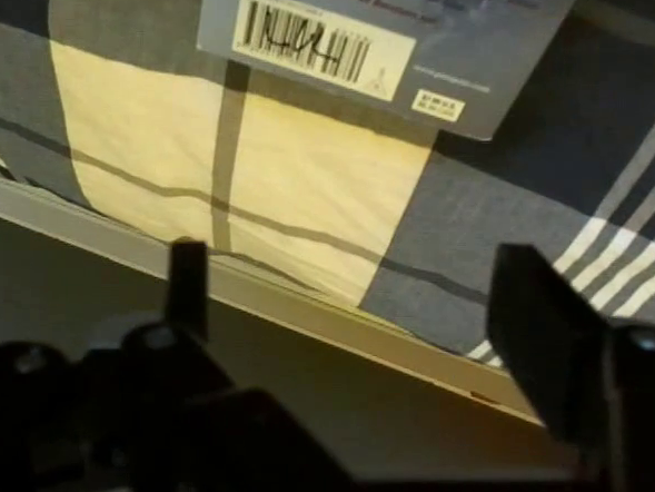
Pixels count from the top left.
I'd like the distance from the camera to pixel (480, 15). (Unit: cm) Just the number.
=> 24.5
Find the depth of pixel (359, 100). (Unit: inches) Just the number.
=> 11.3
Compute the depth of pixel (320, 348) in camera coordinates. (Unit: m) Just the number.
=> 1.680
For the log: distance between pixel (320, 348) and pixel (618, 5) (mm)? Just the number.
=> 1459
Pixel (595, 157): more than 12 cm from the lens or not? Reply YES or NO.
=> YES
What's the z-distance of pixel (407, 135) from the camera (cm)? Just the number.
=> 31.1
